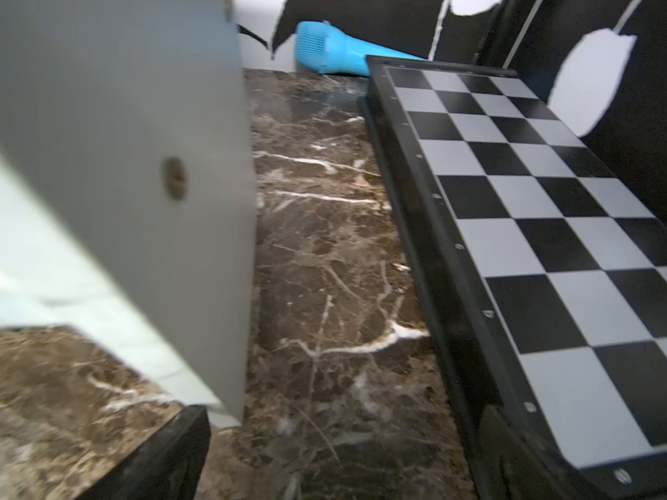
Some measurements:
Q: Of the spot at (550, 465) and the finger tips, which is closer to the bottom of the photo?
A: the spot at (550, 465)
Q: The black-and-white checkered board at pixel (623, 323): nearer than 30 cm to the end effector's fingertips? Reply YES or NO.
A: YES
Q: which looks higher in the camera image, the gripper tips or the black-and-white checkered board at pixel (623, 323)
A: the black-and-white checkered board at pixel (623, 323)
